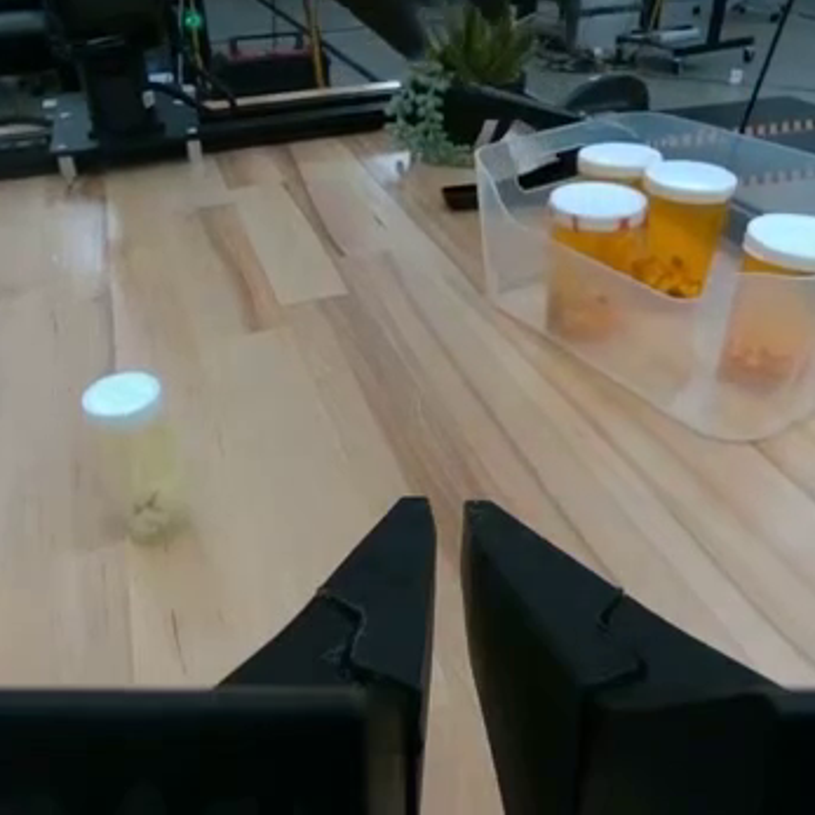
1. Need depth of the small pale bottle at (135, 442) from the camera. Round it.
27 cm
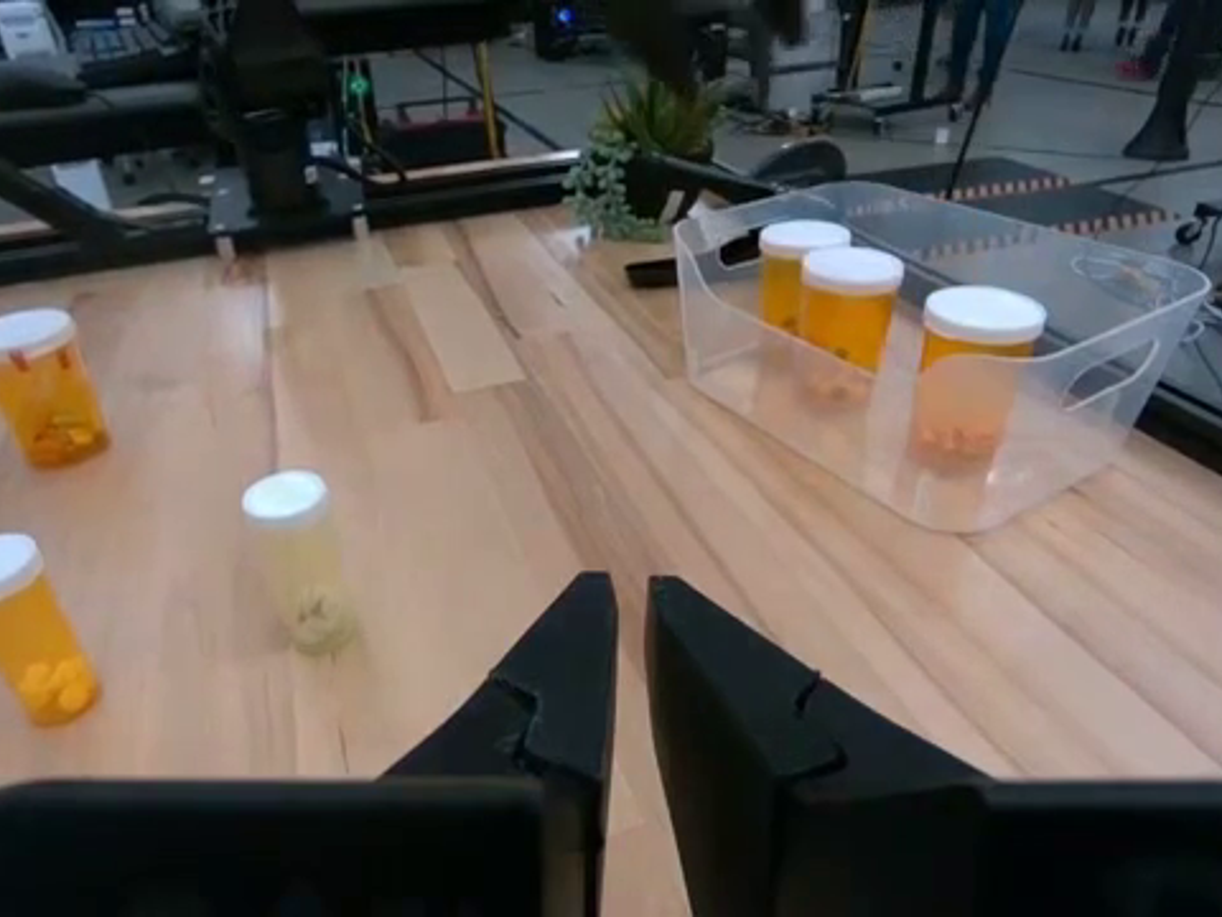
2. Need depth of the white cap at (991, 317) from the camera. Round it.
33 cm
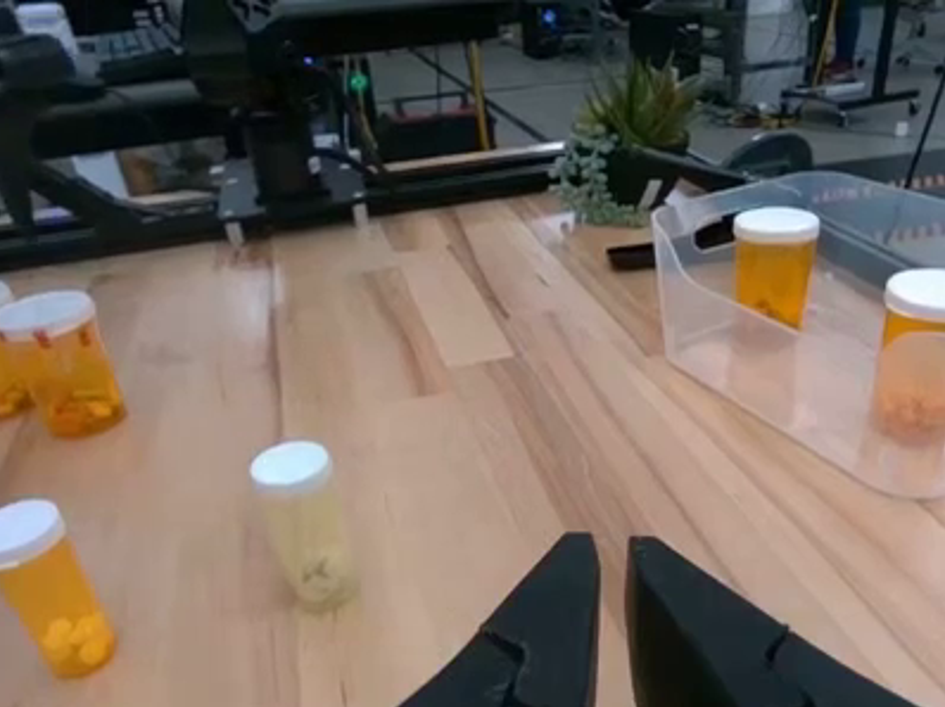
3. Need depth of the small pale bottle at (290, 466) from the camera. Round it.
27 cm
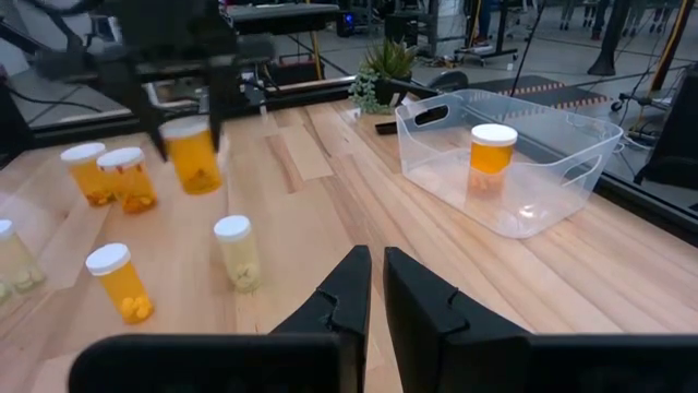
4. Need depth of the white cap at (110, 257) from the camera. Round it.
25 cm
